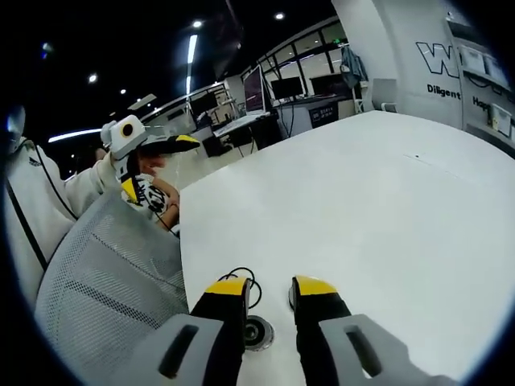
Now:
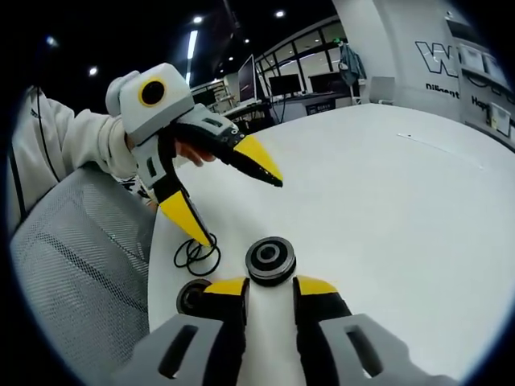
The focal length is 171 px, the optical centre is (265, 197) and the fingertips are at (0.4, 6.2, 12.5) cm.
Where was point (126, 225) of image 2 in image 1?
[153, 253]
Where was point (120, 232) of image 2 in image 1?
[148, 261]
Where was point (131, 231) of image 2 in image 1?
[158, 258]
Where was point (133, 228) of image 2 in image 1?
[160, 255]
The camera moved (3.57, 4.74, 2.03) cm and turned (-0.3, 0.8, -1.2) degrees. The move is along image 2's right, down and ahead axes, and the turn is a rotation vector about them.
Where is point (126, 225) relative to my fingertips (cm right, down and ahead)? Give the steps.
In image 1: (153, 253)
Lens distortion: too large to triangulate
Estimated depth ≈ 21.9 cm
Right of the camera ≈ -23.8 cm
Down from the camera ≈ 4.8 cm
From the fingertips = (right, down, depth) − fingertips = (-23.8, 4.8, 21.9) − (0.4, 6.2, 12.5) = (-24.2, -1.4, 9.4) cm
Between the fingers? no
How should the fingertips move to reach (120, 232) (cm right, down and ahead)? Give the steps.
In image 1: (148, 261)
Lens distortion: too large to triangulate
Estimated depth ≈ 19.7 cm
Right of the camera ≈ -23.3 cm
Down from the camera ≈ 5.5 cm
From the fingertips = (right, down, depth) − fingertips = (-23.3, 5.5, 19.7) − (0.4, 6.2, 12.5) = (-23.7, -0.7, 7.2) cm
Between the fingers? no
